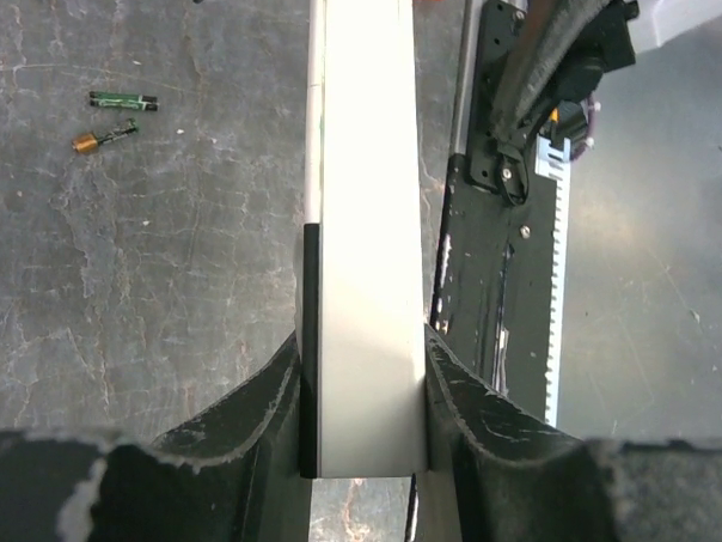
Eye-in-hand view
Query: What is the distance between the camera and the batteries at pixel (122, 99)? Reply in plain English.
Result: The camera depth at the batteries at pixel (122, 99) is 36 cm.
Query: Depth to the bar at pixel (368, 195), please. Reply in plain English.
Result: The range from the camera to the bar at pixel (368, 195) is 11 cm.
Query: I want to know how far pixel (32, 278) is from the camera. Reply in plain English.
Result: In this image, the depth of pixel (32, 278) is roughly 32 cm.
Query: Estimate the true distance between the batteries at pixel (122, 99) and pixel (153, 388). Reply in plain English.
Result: The batteries at pixel (122, 99) and pixel (153, 388) sit about 20 cm from each other.
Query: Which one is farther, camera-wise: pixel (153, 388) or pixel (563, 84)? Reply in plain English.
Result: Of pixel (153, 388) and pixel (563, 84), the one with the larger depth is pixel (563, 84).
